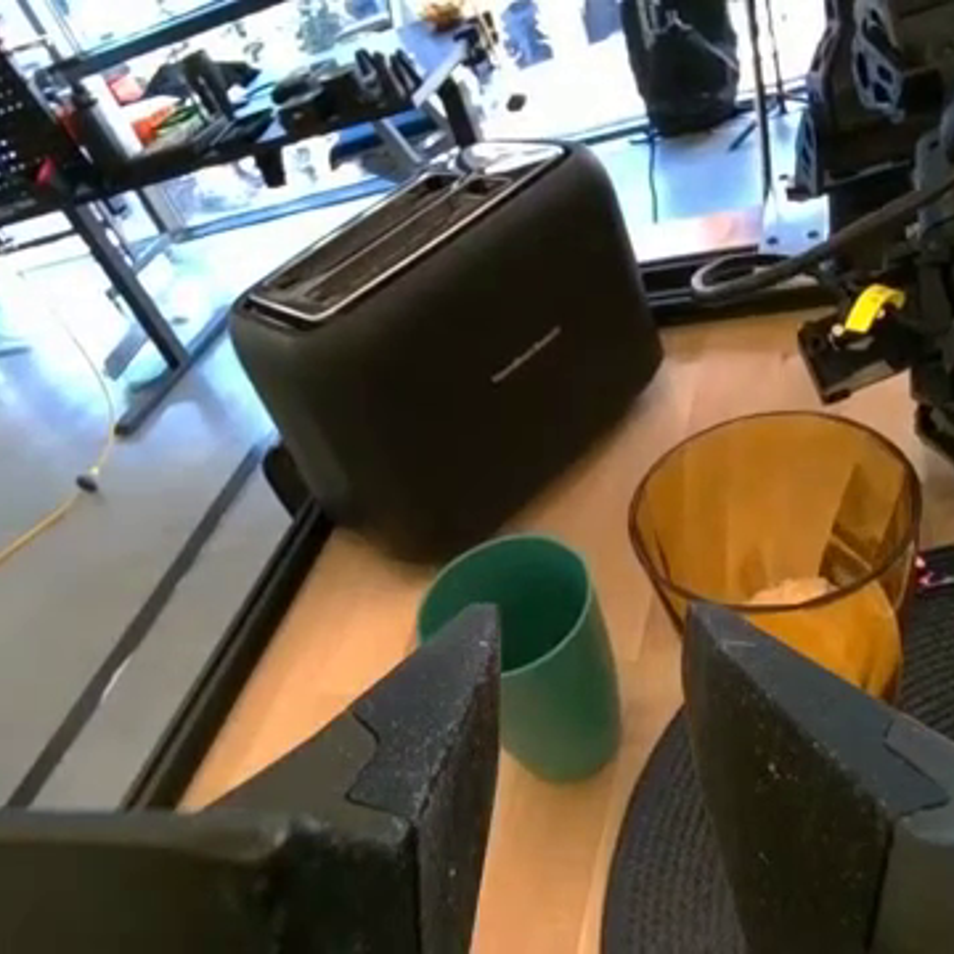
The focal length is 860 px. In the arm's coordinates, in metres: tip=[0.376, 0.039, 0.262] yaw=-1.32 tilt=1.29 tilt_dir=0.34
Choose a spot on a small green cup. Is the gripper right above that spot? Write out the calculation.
Small green cup: at (520, 573)
Spot straight below the gripper: below the picture
Gap right in the picture ≈ -0.061 m
Gap up in the picture ≈ 0.209 m
Picture right, in the arm's axes = (cos(yaw), sin(yaw)) = (cos(-1.32), sin(-1.32)) = (0.248, -0.969)
Picture up, in the arm's axes = (-sin(yaw), cos(yaw)) = (0.969, 0.248)
Move = gap right * picture right + gap up * picture up = -0.061 * (0.248, -0.969) + 0.209 * (0.969, 0.248) = (0.187, 0.111) m
Goal = tip + move = (0.376, 0.039) + (0.187, 0.111) = (0.563, 0.150) m
Distance to move = sqrt(0.187^2 + 0.111^2) = 0.217 m
Lined up (within 0.02 m)? 0.217 >= 0.02, so no
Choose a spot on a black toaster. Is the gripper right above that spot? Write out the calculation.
Black toaster: at (451, 340)
Spot straight below the gripper: below the picture
Gap right in the picture ≈ -0.084 m
Gap up in the picture ≈ 0.351 m
Picture right, in the arm's axes = (cos(yaw), sin(yaw)) = (cos(-1.32), sin(-1.32)) = (0.248, -0.969)
Picture up, in the arm's axes = (-sin(yaw), cos(yaw)) = (0.969, 0.248)
Move = gap right * picture right + gap up * picture up = -0.084 * (0.248, -0.969) + 0.351 * (0.969, 0.248) = (0.319, 0.168) m
Goal = tip + move = (0.376, 0.039) + (0.319, 0.168) = (0.695, 0.207) m
Distance to move = sqrt(0.319^2 + 0.168^2) = 0.361 m
Lined up (within 0.02 m)? 0.361 >= 0.02, so no
